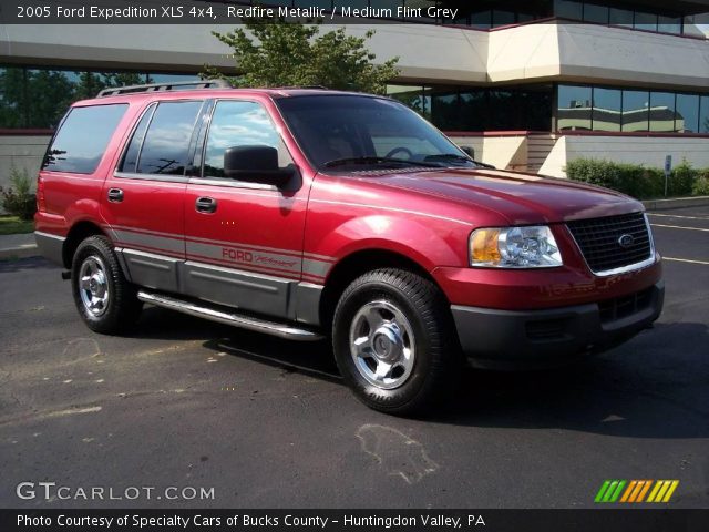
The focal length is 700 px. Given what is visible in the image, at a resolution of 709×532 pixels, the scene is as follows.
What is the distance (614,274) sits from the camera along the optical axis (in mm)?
4035

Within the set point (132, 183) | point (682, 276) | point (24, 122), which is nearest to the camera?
point (132, 183)

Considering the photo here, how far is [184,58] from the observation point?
17.8 m

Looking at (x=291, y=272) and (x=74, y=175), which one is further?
(x=74, y=175)

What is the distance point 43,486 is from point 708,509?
122 inches

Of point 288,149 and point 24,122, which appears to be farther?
point 24,122

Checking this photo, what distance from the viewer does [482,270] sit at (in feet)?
12.4

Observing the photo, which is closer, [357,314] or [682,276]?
[357,314]

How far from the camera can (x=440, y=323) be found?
391 cm

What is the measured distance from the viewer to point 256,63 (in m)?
13.3

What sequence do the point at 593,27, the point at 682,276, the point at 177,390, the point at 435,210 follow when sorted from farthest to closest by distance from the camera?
the point at 593,27
the point at 682,276
the point at 177,390
the point at 435,210

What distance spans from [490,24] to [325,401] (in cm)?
2284

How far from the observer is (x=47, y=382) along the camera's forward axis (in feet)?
16.1

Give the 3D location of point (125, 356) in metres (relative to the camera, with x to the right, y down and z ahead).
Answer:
(-1.79, 0.71, 5.51)

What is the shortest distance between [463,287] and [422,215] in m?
0.48

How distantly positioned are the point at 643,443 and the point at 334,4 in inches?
759

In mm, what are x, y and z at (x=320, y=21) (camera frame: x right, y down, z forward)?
(-708, -5116, 14719)

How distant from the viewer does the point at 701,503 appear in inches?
124

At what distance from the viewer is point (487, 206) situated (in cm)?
387

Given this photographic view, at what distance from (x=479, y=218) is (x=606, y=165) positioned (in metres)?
17.1

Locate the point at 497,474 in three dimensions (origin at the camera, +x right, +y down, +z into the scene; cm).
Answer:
(70, 103, 345)

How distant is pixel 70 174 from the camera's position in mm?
6395

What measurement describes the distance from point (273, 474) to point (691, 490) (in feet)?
6.52
